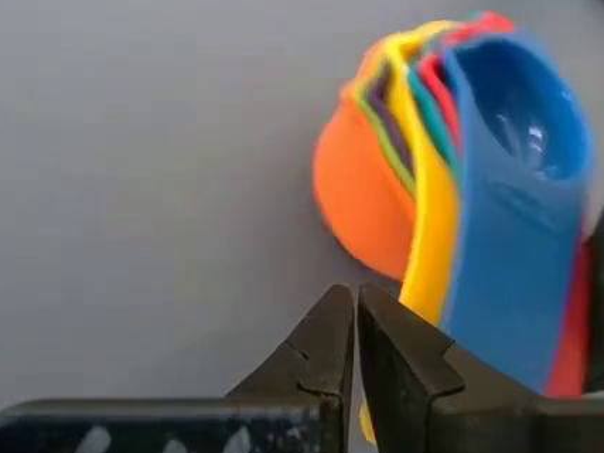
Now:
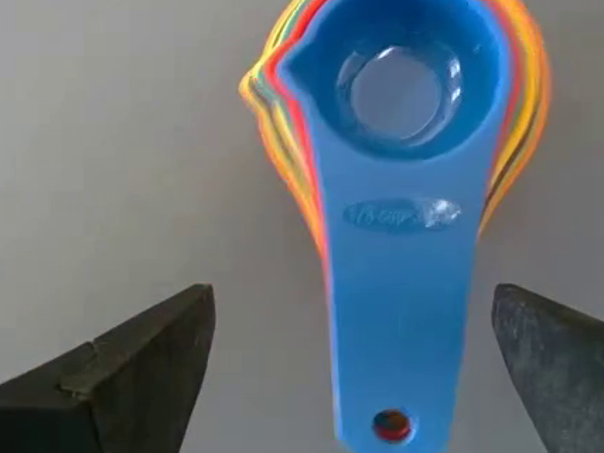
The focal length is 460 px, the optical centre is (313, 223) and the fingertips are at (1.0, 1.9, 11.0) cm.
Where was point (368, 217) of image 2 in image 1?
[502, 194]
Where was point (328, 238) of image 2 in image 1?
[470, 194]
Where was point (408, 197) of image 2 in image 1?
[533, 195]
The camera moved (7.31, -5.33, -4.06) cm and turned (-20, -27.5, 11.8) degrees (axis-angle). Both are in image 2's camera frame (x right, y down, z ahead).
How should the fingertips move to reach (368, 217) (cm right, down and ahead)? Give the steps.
In image 1: (502, 194)
Lens distortion: small
Without the rotation = (502, 194) rotated by (20, 27.5, -11.8) degrees = (878, -136)
Disparity in x = 878 - 368 = 510 px
Pixels from centre = 878 - 313 = 565 px
Depth = (focal length * move right - pixels from centre * move ahead) / disparity = (460 * 7.31 - 565 * (-4.06)) / 510 = (3362.6 - (-2293.9)) / 510 = 5656.5 / 510 = 11.1 cm
Right of the camera = (x - centre x) * depth / focal length = (368 - 313) * 11.1 / 460 = 1.3 cm
Down from the camera = (y - centre y) * depth / focal length = (217 - 223) * 11.1 / 460 = -0.1 cm
Offset = (right, down, depth) - fingertips = (1.3, -0.1, 11.1) - (1.0, 1.9, 11.0) = (0.3, -2.0, 0.1) cm
Would the fingertips close on that exact spot? no
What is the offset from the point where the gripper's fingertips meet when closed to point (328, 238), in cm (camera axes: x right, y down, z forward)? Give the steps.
In image 1: (470, 194)
Lens distortion: small
Without the rotation = (470, 194) rotated by (20, 27.5, -11.8) degrees = (806, -112)
Disparity in x = 806 - 328 = 478 px
Pixels from centre = 806 - 313 = 493 px
Depth = (focal length * move right - pixels from centre * move ahead) / disparity = (460 * 7.31 - 493 * (-4.06)) / 478 = (3362.6 - (-2001.58)) / 478 = 5364.18 / 478 = 11.2 cm
Right of the camera = (x - centre x) * depth / focal length = (328 - 313) * 11.2 / 460 = 0.4 cm
Down from the camera = (y - centre y) * depth / focal length = (238 - 223) * 11.2 / 460 = 0.4 cm
Offset = (right, down, depth) - fingertips = (0.4, 0.4, 11.2) - (1.0, 1.9, 11.0) = (-0.6, -1.5, 0.2) cm
Would the fingertips close on that exact spot? maybe
